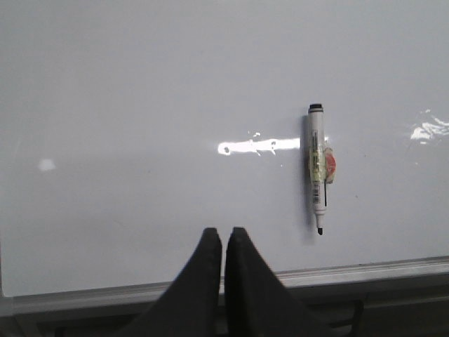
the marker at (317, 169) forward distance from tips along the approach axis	22.8 centimetres.
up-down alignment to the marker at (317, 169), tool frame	6.7 centimetres down.
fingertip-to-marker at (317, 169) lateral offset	9.8 centimetres right.
